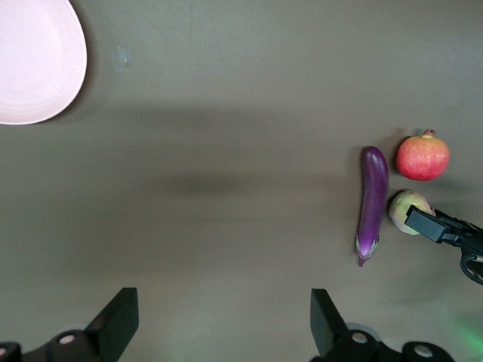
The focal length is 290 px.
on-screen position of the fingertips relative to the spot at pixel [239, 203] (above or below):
below
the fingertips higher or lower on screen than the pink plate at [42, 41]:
lower
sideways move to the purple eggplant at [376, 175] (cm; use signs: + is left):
-23
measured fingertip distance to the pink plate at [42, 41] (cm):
40
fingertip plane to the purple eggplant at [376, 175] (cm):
33
